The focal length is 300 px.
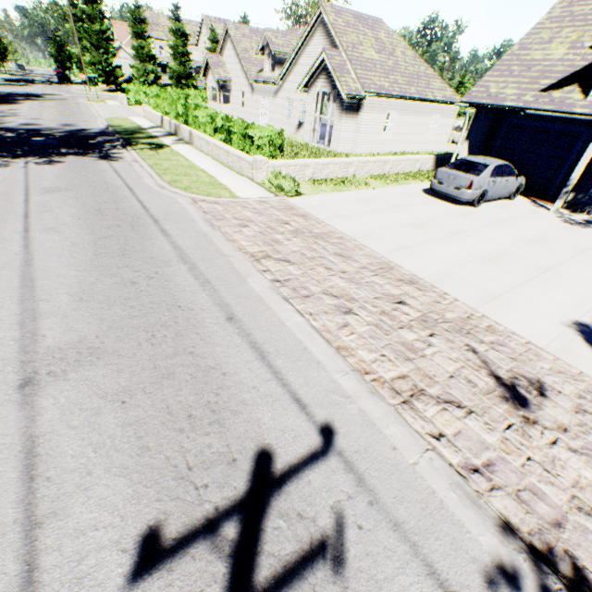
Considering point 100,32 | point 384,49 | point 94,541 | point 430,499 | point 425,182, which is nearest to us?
point 94,541

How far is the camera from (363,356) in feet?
14.8

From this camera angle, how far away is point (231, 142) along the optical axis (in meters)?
15.1

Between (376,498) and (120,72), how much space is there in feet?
197

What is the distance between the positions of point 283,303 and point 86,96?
156 ft

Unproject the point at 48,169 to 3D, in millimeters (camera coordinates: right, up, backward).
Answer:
(-9097, 4642, -10883)

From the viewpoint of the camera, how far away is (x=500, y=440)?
3564mm

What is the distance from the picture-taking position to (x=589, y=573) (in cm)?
261

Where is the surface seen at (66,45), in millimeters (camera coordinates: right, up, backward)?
(-38658, 42081, -49781)

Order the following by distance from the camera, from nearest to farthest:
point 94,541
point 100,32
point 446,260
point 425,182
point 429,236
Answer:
point 94,541 → point 446,260 → point 429,236 → point 425,182 → point 100,32

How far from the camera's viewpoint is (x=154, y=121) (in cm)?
2295

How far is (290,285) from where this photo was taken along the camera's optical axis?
5922 mm

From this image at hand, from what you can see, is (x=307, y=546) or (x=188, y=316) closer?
(x=307, y=546)

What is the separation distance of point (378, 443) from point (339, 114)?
67.1 ft

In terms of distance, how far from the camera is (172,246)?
271 inches

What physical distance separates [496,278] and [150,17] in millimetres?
81404

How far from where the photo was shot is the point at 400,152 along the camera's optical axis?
22.3 meters

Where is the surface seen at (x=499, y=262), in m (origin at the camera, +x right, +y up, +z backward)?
(5.36, 0.89, -7.82)

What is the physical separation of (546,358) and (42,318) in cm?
812

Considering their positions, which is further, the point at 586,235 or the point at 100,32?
the point at 100,32

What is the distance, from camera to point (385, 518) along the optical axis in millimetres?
2811

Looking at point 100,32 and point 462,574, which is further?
point 100,32

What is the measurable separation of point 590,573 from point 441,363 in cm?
239
